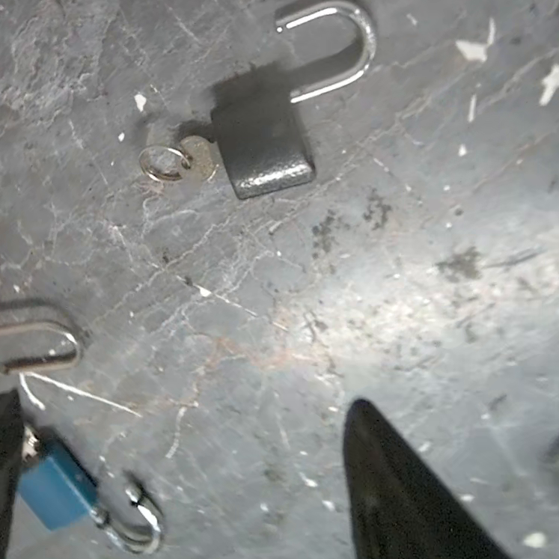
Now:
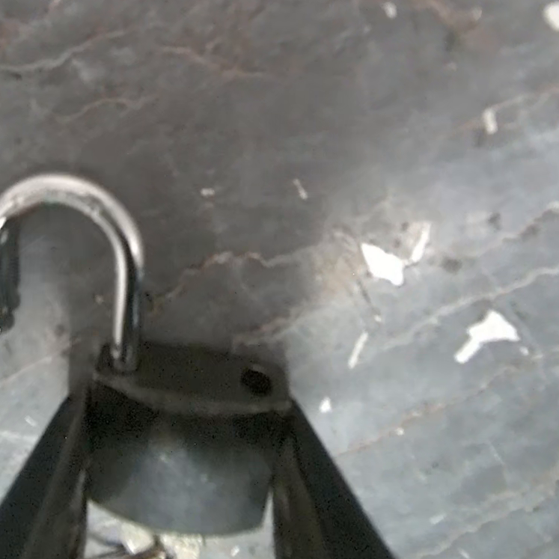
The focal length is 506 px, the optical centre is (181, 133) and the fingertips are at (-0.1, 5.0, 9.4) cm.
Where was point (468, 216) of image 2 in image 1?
[516, 9]
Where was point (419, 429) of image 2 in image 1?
[532, 157]
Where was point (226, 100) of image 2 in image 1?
out of view
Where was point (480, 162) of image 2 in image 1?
out of view
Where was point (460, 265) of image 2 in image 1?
[521, 40]
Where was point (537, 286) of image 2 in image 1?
out of view
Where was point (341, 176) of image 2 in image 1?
[432, 6]
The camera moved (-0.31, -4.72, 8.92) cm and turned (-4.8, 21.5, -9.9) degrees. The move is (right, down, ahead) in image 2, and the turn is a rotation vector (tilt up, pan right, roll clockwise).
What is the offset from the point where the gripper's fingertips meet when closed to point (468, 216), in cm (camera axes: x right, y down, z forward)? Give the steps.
Same point in image 1: (516, 9)
Lens distortion: small, but non-square pixels can throw off triangulation
Estimated depth ≈ 8.1 cm
Right of the camera = (x − centre x) × depth / focal length = (468 − 181) × 8.1 / 506 = 4.6 cm
Down from the camera = (y − centre y) × depth / focal length = (216 − 133) × 8.1 / 506 = 1.3 cm
Offset = (right, down, depth) − fingertips = (4.6, 1.3, 8.1) − (-0.1, 5.0, 9.4) = (4.7, -3.7, -1.3) cm
Would closing now pinch that exact spot? no
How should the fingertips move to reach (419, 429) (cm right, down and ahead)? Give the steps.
Same point in image 1: (532, 157)
Lens distortion: small
Without the rotation = (532, 157) rotated by (4.8, -21.5, 9.9) degrees = (296, 150)
Shift in y = 150 − 429 = -279 px
Pixels from centre = 150 − 133 = 17 px
Depth = (focal length × move down − pixels from centre × move ahead) / shift = (506 × (-4.72) − 17 × 8.92) / (-279) = (-2388.32 − 151.64) / (-279) = -2539.96 / (-279) = 9.1 cm
Right of the camera ≈ 4.3 cm
Down from the camera ≈ 5.0 cm
Offset = (right, down, depth) − fingertips = (4.3, 5.0, 9.1) − (-0.1, 5.0, 9.4) = (4.4, 0.0, -0.3) cm
Would closing now pinch that exact spot? maybe
